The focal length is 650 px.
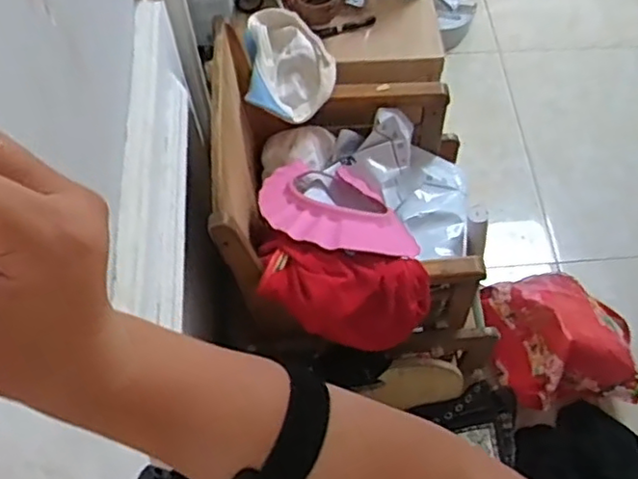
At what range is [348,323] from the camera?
87.3cm

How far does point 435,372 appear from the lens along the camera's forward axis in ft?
3.22

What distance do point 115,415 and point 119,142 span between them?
0.41 meters

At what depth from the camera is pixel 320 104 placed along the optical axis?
3.556ft

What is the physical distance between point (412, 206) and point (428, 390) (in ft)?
1.10

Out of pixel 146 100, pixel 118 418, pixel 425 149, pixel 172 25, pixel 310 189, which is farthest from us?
pixel 425 149

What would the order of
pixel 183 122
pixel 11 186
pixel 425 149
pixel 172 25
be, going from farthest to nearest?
pixel 425 149, pixel 172 25, pixel 183 122, pixel 11 186

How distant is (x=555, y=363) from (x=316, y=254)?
73.1 cm

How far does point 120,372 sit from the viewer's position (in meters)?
0.26

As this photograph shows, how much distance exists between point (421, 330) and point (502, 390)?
7.71 inches

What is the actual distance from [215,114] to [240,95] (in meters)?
0.17

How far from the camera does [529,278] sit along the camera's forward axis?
1.67 m

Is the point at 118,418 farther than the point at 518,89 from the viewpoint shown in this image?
No

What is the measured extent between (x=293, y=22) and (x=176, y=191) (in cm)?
44.2

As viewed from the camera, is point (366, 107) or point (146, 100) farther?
point (366, 107)

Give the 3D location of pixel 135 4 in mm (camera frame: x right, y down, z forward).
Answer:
(-189, -243, 736)

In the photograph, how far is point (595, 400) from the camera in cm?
138.9

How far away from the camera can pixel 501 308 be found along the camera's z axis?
1.47 metres

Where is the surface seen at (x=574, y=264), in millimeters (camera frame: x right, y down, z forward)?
(698, 67, 1706)

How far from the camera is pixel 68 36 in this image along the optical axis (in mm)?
530

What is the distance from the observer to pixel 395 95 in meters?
1.11

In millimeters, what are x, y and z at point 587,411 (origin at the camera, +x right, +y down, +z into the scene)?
(612, 390, 1391)

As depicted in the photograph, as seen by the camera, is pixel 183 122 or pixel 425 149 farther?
pixel 425 149
